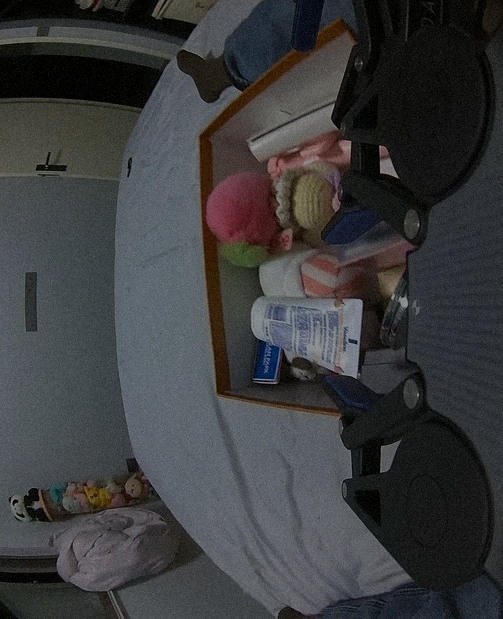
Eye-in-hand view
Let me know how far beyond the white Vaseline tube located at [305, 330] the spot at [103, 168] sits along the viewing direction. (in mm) approximately 1650 millimeters
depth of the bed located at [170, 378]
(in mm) approximately 651 millimeters
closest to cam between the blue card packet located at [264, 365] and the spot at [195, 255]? the blue card packet located at [264, 365]
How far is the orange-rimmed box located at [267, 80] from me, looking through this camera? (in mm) approximately 214 millimeters
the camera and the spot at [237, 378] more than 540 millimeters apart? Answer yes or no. no
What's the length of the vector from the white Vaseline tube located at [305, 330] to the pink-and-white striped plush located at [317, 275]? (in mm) approximately 48 millimeters
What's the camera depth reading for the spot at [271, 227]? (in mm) approximately 258 millimeters
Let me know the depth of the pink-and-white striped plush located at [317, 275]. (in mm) approximately 238 millimeters
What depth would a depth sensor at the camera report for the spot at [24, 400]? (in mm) approximately 1569 millimeters
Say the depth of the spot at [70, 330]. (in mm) approximately 1832 millimeters
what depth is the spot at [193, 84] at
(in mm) approximately 587 millimeters
